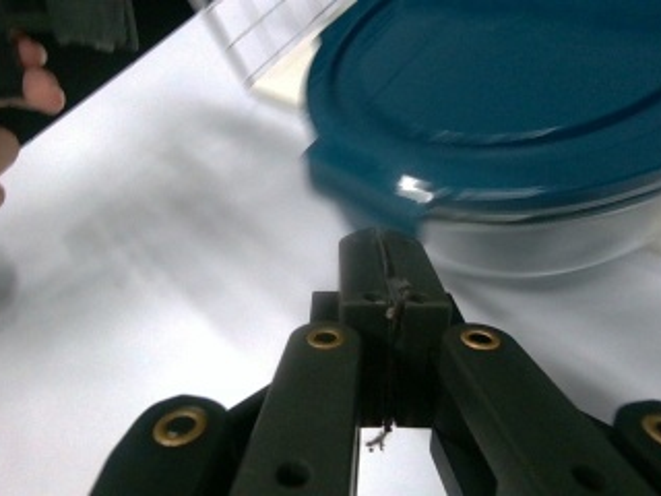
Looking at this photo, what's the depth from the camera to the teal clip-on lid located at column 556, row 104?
The depth is 126 mm.

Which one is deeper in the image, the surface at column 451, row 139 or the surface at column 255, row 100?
The surface at column 255, row 100.

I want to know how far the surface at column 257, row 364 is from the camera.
Its depth is about 203 mm.

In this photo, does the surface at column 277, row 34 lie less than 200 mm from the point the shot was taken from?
no

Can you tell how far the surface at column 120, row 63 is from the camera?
About 491 mm from the camera.

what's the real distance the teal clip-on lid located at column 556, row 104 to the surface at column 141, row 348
Looks like 215 mm.

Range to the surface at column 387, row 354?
It's roughly 81 mm from the lens.

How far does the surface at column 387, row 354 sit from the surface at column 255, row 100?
Around 293 mm.

